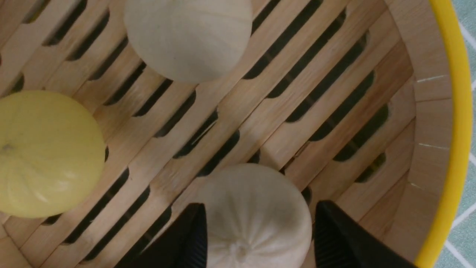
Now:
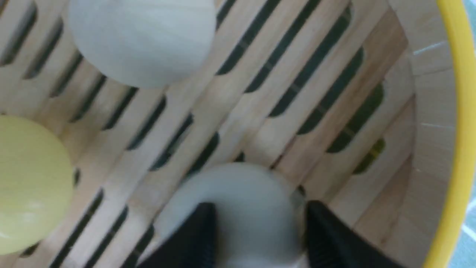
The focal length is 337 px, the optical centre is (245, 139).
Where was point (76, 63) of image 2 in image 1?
[117, 52]
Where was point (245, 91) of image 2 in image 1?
[267, 96]
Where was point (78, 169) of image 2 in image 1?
[107, 149]
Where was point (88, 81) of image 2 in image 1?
[126, 70]
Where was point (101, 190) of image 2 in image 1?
[127, 169]
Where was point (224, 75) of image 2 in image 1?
[250, 80]
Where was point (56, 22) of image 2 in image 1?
[104, 12]
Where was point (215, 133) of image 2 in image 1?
[236, 130]
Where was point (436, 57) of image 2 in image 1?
[438, 87]
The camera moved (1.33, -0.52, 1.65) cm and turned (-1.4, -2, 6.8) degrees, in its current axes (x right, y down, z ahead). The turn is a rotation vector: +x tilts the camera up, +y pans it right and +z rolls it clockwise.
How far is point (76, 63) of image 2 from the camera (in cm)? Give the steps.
In image 1: (117, 52)
Lens distortion: small
Without the rotation = (117, 52) rotated by (1.4, 2, -6.8) degrees = (120, 59)
Disparity in x = 120 − 76 = 44 px
Pixels from centre = 120 − 245 = -125 px
Depth = (focal length × move right − pixels from centre × move ahead) ÷ disparity = (337 × 1.33 − (-125) × 1.65) ÷ 44 = (448.21 − (-206.25)) ÷ 44 = 654.46 ÷ 44 = 14.9 cm
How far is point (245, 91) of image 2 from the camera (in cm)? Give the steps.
In image 1: (267, 96)
Lens distortion: small
Without the rotation = (267, 96) rotated by (1.4, 2, -6.8) degrees = (273, 84)
Disparity in x = 273 − 245 = 28 px
Pixels from centre = 273 − 245 = 28 px
Depth = (focal length × move right − pixels from centre × move ahead) ÷ disparity = (337 × 1.33 − 28 × 1.65) ÷ 28 = (448.21 − 46.2) ÷ 28 = 402.01 ÷ 28 = 14.4 cm
